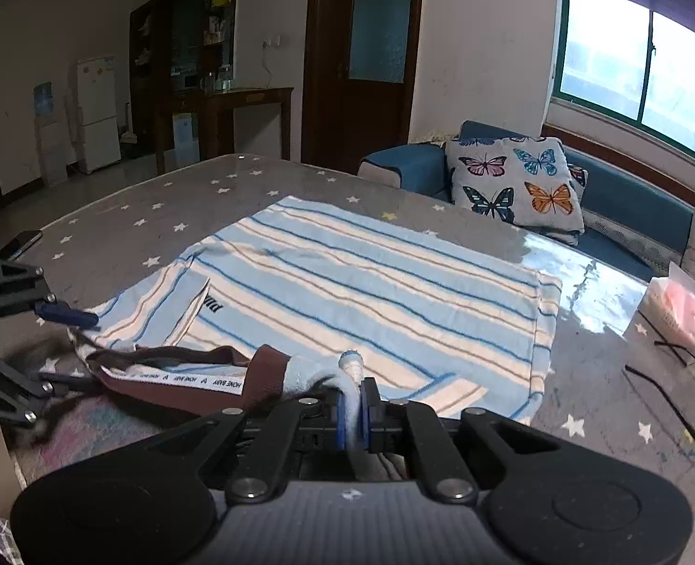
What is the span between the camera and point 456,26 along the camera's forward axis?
61.16 inches

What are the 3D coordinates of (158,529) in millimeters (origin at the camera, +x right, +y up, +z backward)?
(-30, -38, -38)

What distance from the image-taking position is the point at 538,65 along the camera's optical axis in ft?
4.704

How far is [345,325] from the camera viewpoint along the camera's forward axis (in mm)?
315

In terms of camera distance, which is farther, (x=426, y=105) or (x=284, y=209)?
(x=426, y=105)

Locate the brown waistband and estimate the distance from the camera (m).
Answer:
(178, 381), 0.186 m

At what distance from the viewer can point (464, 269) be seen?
414 mm

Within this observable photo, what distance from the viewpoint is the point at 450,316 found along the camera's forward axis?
33.5 cm

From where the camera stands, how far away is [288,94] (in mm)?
2374

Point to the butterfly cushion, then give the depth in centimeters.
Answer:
(515, 183), 135.8 centimeters

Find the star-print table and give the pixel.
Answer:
(173, 196)

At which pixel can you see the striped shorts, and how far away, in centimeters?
(365,295), 35.6 centimeters

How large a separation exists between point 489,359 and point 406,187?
117.8cm

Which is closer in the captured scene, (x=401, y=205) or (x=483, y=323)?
(x=483, y=323)

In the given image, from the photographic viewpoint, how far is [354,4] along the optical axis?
206.1 cm

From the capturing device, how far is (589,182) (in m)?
1.412

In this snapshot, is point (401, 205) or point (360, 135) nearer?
point (401, 205)

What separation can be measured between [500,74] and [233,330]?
2018 mm

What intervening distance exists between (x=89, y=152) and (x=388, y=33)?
3.546 m

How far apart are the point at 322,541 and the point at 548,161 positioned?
171.3 centimetres

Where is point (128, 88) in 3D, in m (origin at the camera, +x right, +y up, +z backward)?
(-2.926, 2.645, -3.464)
